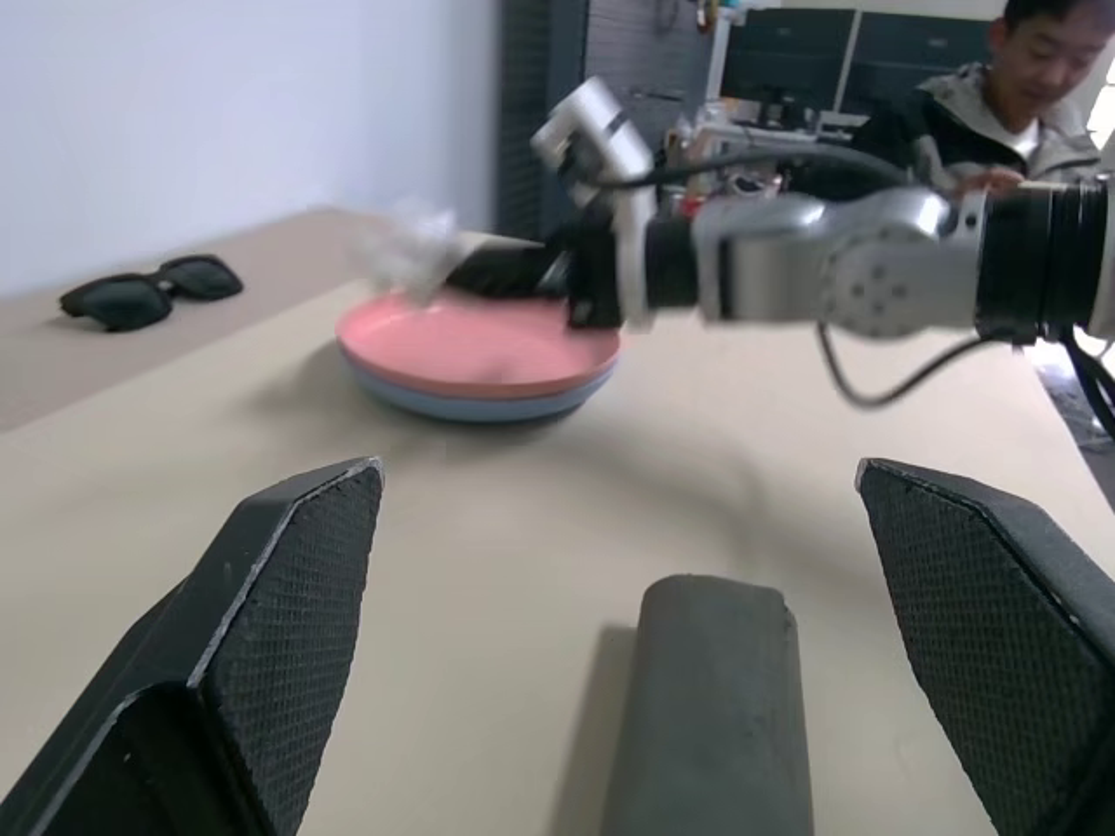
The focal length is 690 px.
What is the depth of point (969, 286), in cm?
29.2
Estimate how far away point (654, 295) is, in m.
0.361
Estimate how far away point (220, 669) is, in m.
0.058
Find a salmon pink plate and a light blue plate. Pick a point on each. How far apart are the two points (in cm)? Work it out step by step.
Salmon pink plate: at (474, 364), depth ≈ 47.8 cm
Light blue plate: at (462, 410), depth ≈ 39.4 cm
Difference across the image ≈ 3.3 cm
Depth difference = 47.8 - 39.4 = 8.4 cm
Distance = sqrt(difference across the image^2 + depth difference^2) = sqrt(3.3^2 + 8.4^2) = 9.0 cm
